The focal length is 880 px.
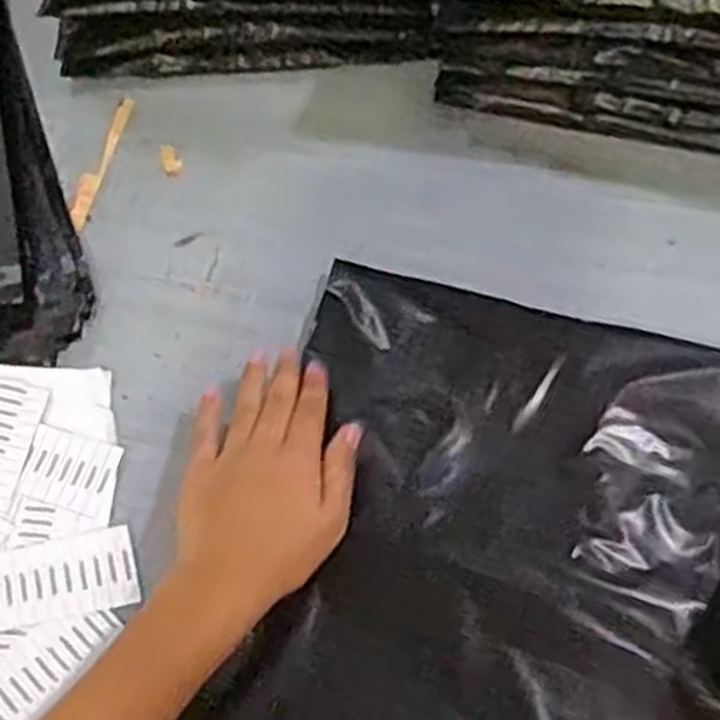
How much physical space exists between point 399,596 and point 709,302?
29.3 centimetres

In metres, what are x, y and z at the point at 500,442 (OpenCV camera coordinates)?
(0.072, 0.046, 0.483)

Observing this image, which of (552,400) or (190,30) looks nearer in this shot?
(552,400)

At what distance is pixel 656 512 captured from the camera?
0.475 meters

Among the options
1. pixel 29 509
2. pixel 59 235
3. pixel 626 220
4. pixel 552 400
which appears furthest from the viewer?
pixel 626 220

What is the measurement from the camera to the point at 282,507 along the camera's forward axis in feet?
1.368

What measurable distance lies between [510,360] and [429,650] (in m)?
0.172

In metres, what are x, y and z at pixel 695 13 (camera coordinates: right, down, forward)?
(0.184, -0.191, 0.586)

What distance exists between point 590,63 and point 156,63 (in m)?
0.292

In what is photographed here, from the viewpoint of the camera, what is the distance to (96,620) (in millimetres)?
420

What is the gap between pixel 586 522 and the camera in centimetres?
46.4

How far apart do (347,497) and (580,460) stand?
12.7 centimetres

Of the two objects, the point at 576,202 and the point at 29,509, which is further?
the point at 576,202

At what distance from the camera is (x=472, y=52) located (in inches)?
24.80

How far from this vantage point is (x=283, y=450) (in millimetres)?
445

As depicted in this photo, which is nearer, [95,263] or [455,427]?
[455,427]

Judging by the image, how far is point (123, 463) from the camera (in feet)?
1.563

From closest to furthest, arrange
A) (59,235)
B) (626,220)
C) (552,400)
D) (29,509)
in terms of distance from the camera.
(29,509) → (552,400) → (59,235) → (626,220)

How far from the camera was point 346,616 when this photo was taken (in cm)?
43.4

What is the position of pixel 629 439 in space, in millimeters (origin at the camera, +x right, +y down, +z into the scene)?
(138, 46, 496)

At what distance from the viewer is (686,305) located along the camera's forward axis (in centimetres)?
60.1

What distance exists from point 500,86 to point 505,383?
0.234m

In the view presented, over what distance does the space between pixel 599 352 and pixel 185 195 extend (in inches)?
11.25
